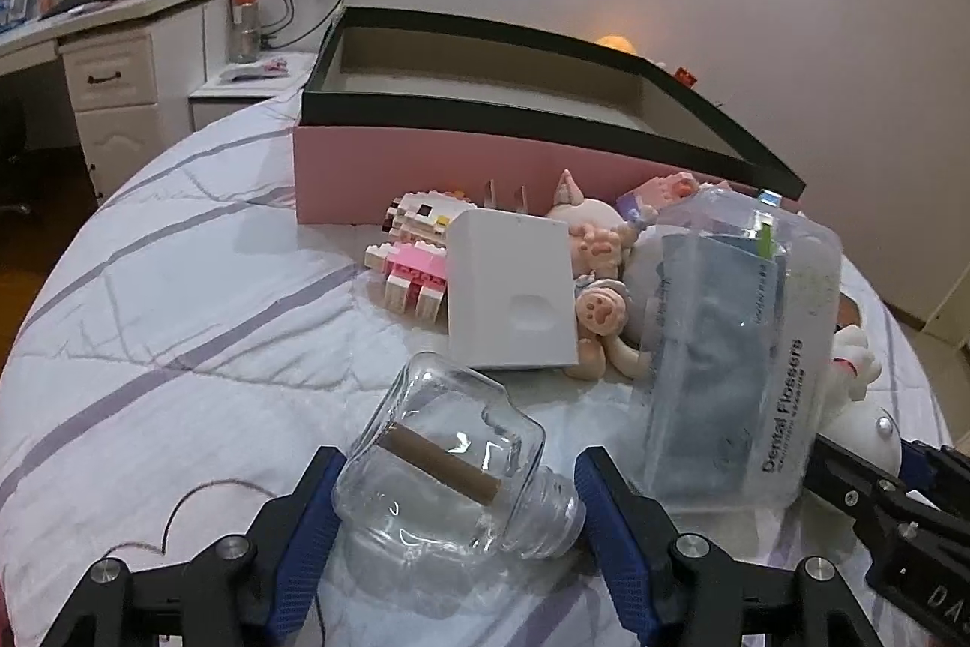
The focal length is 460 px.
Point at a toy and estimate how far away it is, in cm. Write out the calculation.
Location: (416, 278)
Opposite edges: (404, 243), (406, 310)
Apparent size = √((406 - 404)² + (310 - 243)²) = 67 px
True size ≈ 2.3 cm
Distance from the camera = focal length · true size / apparent size = 460 · 2.3 / 67 = 15.8 cm
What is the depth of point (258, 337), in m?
0.140
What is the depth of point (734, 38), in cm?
104.7
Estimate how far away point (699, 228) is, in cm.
11.0
